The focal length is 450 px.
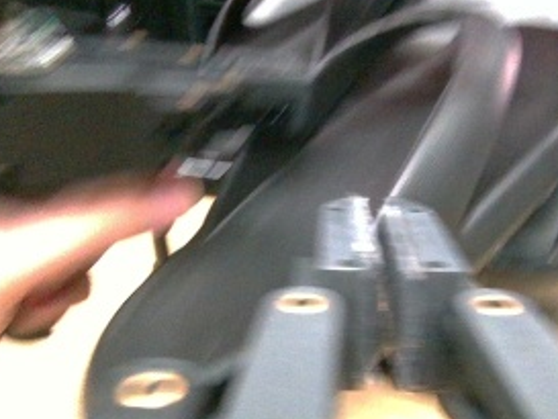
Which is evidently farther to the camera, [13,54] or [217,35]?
[217,35]

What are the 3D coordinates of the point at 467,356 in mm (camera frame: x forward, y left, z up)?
(64, -29, -22)

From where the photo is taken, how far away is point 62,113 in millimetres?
117

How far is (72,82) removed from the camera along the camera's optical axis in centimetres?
11.7

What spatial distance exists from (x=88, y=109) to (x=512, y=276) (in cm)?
16.2

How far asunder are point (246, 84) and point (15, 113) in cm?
7.2

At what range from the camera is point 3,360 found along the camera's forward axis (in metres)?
0.28

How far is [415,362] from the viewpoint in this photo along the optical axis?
3.03 inches

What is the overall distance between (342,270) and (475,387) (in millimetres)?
29

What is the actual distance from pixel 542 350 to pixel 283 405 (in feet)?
0.12

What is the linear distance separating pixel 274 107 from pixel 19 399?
212 millimetres

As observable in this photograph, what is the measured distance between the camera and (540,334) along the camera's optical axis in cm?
6.0

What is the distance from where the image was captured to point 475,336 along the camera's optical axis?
0.203 ft

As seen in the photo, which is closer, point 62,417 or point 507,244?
point 507,244

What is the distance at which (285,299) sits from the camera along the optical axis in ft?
0.23

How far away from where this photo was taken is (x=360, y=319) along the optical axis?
7.8 centimetres

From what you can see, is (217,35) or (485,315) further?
(217,35)

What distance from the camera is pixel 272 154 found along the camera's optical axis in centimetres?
18.2

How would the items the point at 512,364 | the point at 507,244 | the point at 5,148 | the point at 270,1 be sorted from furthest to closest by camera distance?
1. the point at 270,1
2. the point at 507,244
3. the point at 5,148
4. the point at 512,364

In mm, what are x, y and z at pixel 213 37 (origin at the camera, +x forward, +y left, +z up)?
(293, 40, 110)

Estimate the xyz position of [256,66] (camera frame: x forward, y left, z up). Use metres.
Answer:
(0.171, 0.008, 0.054)

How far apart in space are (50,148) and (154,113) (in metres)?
0.03

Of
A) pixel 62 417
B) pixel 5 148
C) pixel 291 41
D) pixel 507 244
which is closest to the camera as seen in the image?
pixel 5 148
